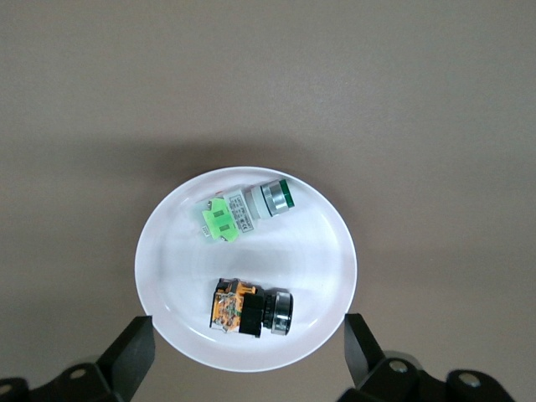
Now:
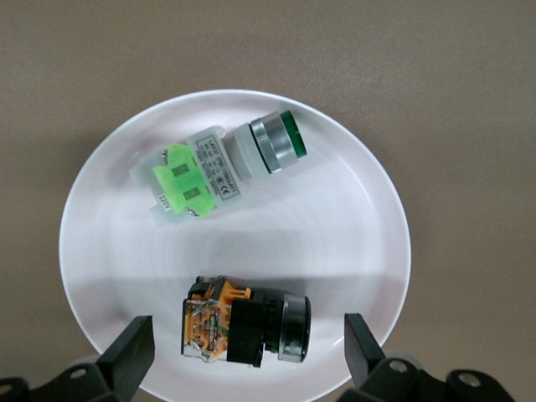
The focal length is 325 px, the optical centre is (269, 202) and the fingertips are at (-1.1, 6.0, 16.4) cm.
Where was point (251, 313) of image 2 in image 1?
[256, 303]
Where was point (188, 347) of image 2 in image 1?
[214, 322]
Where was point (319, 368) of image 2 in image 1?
[298, 341]
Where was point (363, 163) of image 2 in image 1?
[330, 213]
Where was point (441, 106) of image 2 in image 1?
[379, 177]
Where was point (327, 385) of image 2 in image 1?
[302, 353]
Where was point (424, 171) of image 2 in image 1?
[368, 216]
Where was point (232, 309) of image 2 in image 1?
[244, 299]
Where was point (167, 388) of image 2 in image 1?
[196, 351]
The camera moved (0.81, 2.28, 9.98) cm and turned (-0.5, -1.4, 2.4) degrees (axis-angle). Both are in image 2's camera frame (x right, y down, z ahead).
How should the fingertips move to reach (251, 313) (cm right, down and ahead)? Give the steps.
Same point in image 1: (256, 303)
Lens distortion: small
Without the rotation = (256, 303) rotated by (0.5, 1.4, -2.4) degrees = (268, 300)
Shift in x = 268 - 251 = 17 px
Pixels from centre = 268 - 269 = -1 px
Depth = (focal length * move right - pixels from centre * move ahead) / shift = (325 * 0.81 - (-1) * 9.98) / 17 = (263.25 - (-9.98)) / 17 = 273.23 / 17 = 16.1 cm
Right of the camera = (x - centre x) * depth / focal length = (251 - 269) * 16.1 / 325 = -0.9 cm
Down from the camera = (y - centre y) * depth / focal length = (313 - 202) * 16.1 / 325 = 5.5 cm
From the fingertips = (right, down, depth) - fingertips = (-0.9, 5.5, 16.1) - (-1.1, 6.0, 16.4) = (0.2, -0.5, -0.3) cm
Between the fingers? yes
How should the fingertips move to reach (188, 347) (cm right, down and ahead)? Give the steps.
Same point in image 1: (214, 322)
Lens distortion: small
Without the rotation = (214, 322) rotated by (0.5, 1.4, -2.4) degrees = (227, 320)
Shift in x = 227 - 188 = 39 px
Pixels from centre = 227 - 269 = -42 px
Depth = (focal length * move right - pixels from centre * move ahead) / shift = (325 * 0.81 - (-42) * 9.98) / 39 = (263.25 - (-419.16)) / 39 = 682.41 / 39 = 17.5 cm
Right of the camera = (x - centre x) * depth / focal length = (188 - 269) * 17.5 / 325 = -4.4 cm
Down from the camera = (y - centre y) * depth / focal length = (347 - 202) * 17.5 / 325 = 7.8 cm
From the fingertips = (right, down, depth) - fingertips = (-4.4, 7.8, 17.5) - (-1.1, 6.0, 16.4) = (-3.3, 1.8, 1.1) cm
Between the fingers? no
